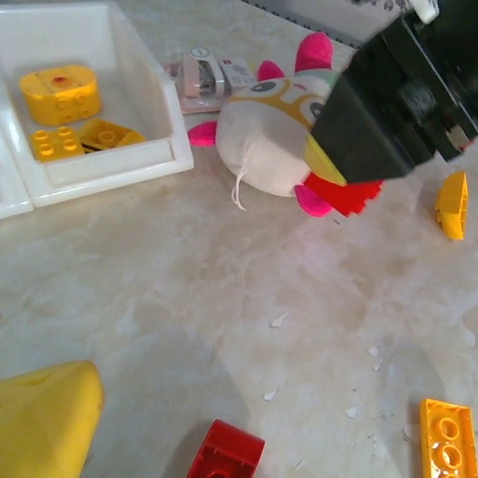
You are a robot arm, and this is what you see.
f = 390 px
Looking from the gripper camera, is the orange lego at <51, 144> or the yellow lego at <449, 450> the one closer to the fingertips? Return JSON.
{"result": "yellow lego"}
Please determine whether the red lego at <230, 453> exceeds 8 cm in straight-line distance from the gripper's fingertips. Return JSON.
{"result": true}
